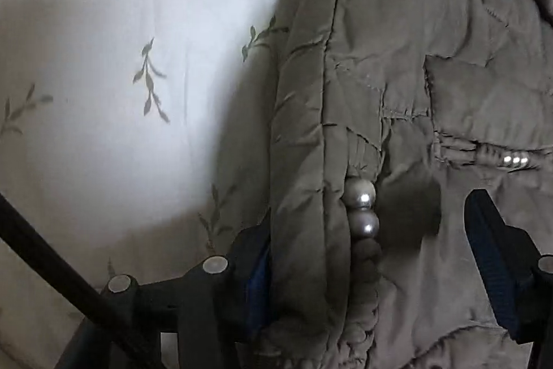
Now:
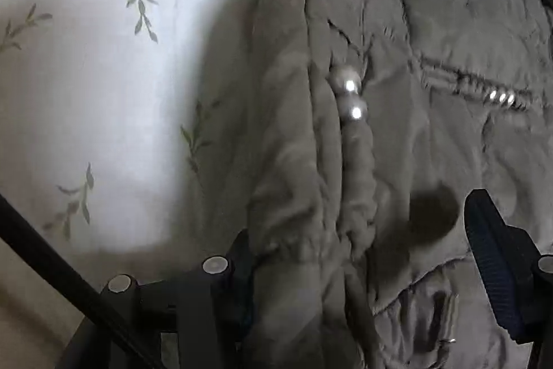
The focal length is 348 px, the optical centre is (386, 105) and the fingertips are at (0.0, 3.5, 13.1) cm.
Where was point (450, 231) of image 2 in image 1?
[456, 301]
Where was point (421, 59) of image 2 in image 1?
[441, 134]
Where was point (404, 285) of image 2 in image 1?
[406, 360]
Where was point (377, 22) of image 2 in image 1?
[398, 104]
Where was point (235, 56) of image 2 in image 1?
[251, 135]
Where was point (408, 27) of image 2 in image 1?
[430, 99]
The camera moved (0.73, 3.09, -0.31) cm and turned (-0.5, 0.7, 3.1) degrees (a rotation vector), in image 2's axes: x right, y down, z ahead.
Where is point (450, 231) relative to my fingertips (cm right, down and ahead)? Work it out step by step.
In image 1: (456, 301)
Lens distortion: too large to triangulate
Depth by eye ≈ 12.6 cm
Right of the camera ≈ 2.5 cm
Down from the camera ≈ 4.9 cm
Offset = (right, down, depth) - fingertips = (2.5, 4.9, 12.6) - (0.0, 3.5, 13.1) = (2.5, 1.4, -0.5) cm
If I closed now, would that point be between the fingertips? maybe
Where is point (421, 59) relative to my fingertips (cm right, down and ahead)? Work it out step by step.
In image 1: (441, 134)
Lens distortion: small
Corrected for the turn = (441, 134) rotated by (0.5, -0.7, -3.1) degrees = (438, 128)
Disparity in y = 128 - 59 = 69 px
Pixels from centre = 128 - 105 = 23 px
Depth = (focal length · move down - pixels from centre · move ahead) / disparity = (348 · 3.09 - 23 · (-0.31)) / 69 = (1075.32 - (-7.13)) / 69 = 1082.45 / 69 = 15.7 cm
Right of the camera = (x - centre x) · depth / focal length = (421 - 386) · 15.7 / 348 = 1.6 cm
Down from the camera = (y - centre y) · depth / focal length = (59 - 105) · 15.7 / 348 = -2.1 cm
Offset = (right, down, depth) - fingertips = (1.6, -2.1, 15.7) - (0.0, 3.5, 13.1) = (1.6, -5.6, 2.6) cm
If I closed now, would that point be between the fingertips? no
